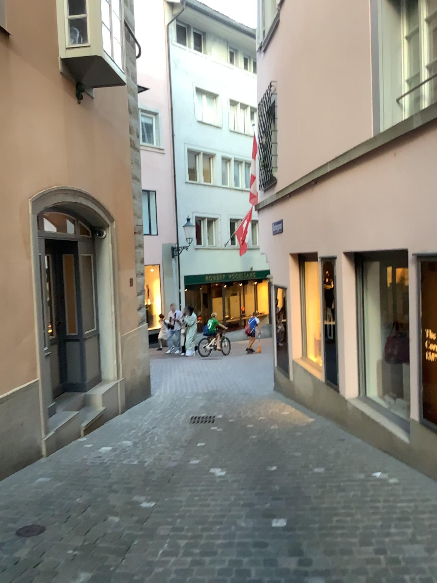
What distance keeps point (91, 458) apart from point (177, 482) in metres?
1.19

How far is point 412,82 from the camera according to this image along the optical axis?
4.30 m

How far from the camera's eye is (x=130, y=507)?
140 inches

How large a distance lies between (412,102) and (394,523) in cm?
339

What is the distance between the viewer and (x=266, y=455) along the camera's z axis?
4.74 m

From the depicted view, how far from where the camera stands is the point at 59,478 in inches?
167

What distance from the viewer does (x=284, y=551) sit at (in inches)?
112

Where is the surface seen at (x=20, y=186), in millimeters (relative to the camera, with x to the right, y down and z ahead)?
(-1919, -957, 4727)

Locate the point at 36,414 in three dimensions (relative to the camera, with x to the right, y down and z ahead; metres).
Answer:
(-1.76, 1.26, 4.72)

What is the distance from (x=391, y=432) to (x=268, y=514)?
1962mm

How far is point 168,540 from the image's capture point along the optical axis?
303 cm

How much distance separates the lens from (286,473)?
4188 millimetres

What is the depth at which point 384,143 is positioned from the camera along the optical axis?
434 cm

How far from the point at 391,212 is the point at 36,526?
3776mm

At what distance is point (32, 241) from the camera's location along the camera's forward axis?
4758 millimetres

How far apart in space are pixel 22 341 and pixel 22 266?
716mm

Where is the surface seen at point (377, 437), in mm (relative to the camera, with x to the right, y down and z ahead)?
(1615, 1532, 4891)
